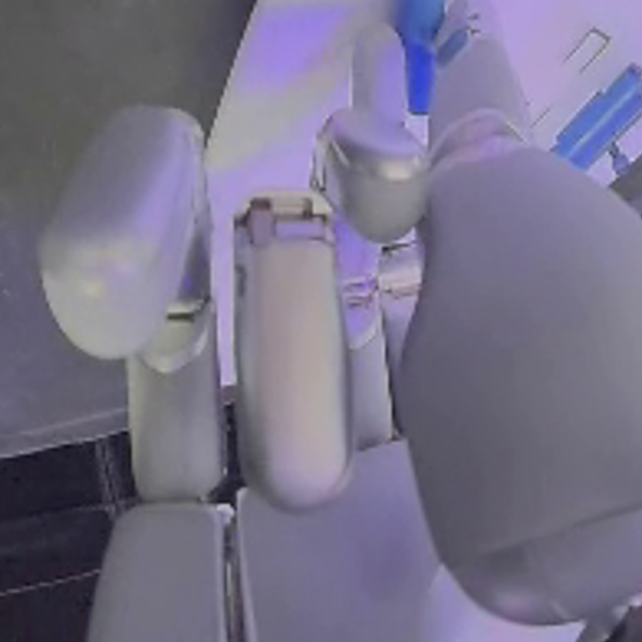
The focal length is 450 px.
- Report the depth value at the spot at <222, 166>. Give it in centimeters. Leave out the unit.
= 14.7
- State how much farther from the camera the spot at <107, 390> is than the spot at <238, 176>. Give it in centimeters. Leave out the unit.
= 16.5
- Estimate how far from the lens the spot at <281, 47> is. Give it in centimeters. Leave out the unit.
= 11.3
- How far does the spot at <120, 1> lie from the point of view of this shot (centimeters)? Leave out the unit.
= 9.1
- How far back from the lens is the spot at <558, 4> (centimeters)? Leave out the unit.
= 12.3
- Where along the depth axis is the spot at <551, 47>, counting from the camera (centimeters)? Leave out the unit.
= 14.0
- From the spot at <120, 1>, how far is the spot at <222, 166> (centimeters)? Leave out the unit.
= 6.0
